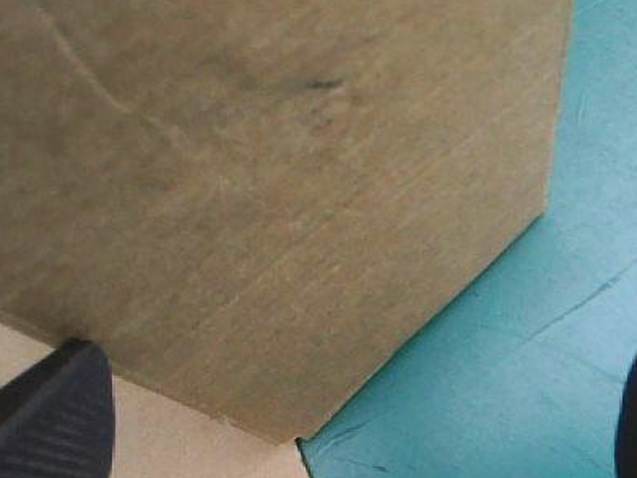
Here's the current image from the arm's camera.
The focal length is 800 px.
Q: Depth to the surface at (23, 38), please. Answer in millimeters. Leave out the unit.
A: 76
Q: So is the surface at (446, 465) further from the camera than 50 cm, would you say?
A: No
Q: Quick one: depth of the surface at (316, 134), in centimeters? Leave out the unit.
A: 11.7
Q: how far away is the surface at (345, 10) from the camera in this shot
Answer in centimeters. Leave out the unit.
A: 9.9
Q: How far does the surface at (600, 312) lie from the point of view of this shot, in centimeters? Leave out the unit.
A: 22.6
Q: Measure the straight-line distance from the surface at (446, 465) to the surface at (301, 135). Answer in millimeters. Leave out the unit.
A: 142
